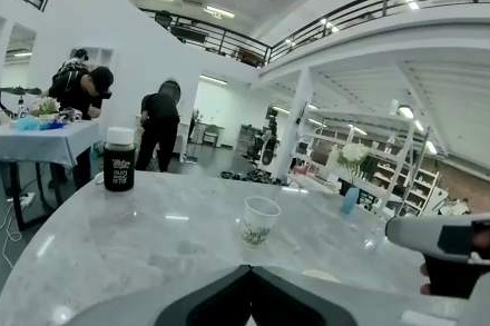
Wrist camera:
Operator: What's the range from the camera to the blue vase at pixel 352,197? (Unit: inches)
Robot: About 25.7 in.
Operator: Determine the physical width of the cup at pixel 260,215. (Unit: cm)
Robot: About 6.2 cm.
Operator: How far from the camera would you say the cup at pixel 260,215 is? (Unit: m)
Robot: About 0.300 m.
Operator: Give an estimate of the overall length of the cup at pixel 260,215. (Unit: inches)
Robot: About 4.0 in.
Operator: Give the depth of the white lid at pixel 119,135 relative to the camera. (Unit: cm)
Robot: About 33.6 cm.
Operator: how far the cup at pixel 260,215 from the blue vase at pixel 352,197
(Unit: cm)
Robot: About 54.4 cm.
